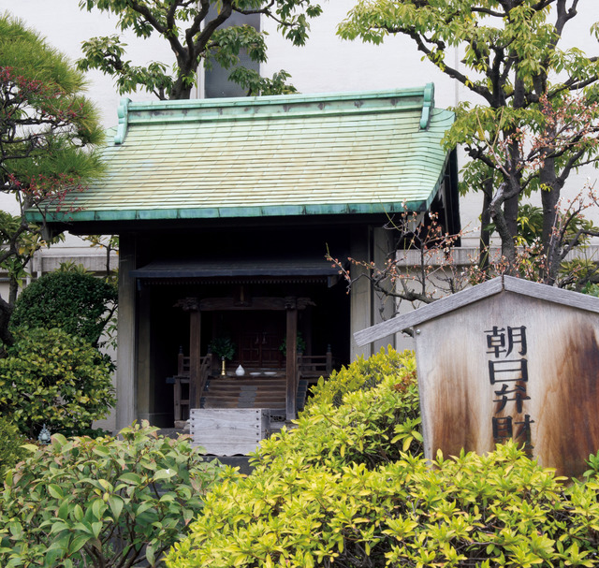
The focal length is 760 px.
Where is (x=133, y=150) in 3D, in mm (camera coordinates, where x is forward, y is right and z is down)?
(12719, -2795, -2252)

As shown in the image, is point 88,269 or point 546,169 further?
point 88,269

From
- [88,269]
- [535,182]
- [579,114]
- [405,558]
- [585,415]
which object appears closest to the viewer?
[405,558]

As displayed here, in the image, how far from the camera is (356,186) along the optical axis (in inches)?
419

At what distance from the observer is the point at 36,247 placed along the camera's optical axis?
1278 centimetres

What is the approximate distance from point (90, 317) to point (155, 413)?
188 cm

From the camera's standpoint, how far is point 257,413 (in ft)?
34.4

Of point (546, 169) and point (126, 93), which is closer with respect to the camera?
point (546, 169)

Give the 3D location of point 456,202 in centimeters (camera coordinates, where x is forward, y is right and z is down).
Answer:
(1455, 302, -157)

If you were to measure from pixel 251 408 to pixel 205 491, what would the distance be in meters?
6.01

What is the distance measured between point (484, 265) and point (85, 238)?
853 cm

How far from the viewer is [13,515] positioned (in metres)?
5.21

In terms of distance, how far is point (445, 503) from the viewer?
3.84 m

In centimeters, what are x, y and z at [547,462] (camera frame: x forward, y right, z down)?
(466, 153, 110)

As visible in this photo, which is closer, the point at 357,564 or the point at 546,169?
the point at 357,564

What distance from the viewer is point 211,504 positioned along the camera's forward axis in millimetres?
4297

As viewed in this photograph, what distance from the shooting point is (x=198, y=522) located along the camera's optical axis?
418 centimetres

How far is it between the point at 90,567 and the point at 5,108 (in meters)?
7.02

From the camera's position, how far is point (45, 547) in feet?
16.0

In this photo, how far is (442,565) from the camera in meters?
3.61

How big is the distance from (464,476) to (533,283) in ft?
4.51

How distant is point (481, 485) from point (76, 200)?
8.69m

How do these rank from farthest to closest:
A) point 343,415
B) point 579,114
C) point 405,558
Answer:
point 579,114 > point 343,415 > point 405,558
